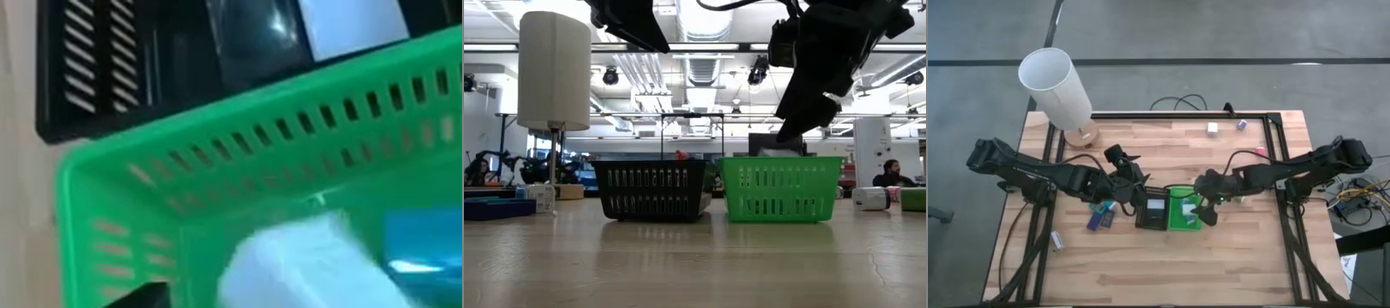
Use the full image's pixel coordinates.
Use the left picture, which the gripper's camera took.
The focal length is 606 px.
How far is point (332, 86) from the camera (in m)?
0.170
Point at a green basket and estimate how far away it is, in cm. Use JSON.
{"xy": [121, 182], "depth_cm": 19.4}
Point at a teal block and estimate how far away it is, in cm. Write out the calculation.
Location: (447, 251)
Edges: (444, 208), (444, 305)
Apparent size = 305 - 208 = 97 px
Physical size ≈ 2.9 cm
Distance from the camera = focal length · physical size / apparent size = 606 · 2.9 / 97 = 18.1 cm
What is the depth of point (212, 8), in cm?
25.3
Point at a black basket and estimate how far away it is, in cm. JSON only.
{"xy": [82, 49], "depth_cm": 21.7}
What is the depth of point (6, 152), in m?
0.262
